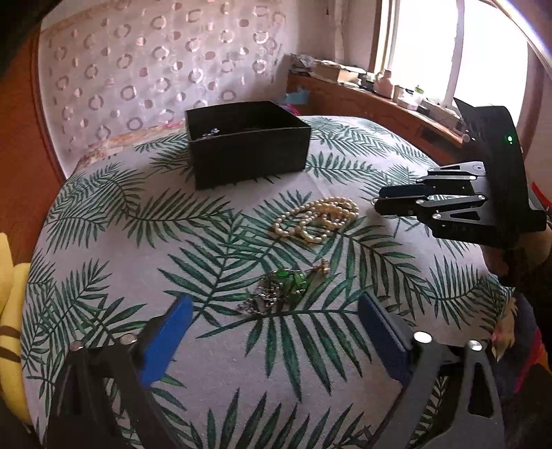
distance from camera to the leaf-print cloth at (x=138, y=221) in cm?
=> About 17.6 centimeters from the camera.
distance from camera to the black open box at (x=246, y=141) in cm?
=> About 18.7 centimeters from the camera.
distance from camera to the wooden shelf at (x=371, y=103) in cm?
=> About 118.7 centimeters from the camera.
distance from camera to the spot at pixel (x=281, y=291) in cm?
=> About 14.2 centimeters from the camera.
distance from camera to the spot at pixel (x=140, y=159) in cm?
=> About 25.8 centimeters from the camera.
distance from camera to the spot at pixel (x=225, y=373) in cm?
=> About 10.3 centimeters from the camera.
